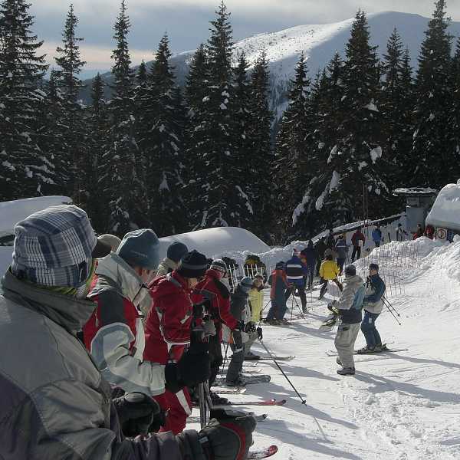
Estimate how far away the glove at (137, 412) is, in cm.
220.0
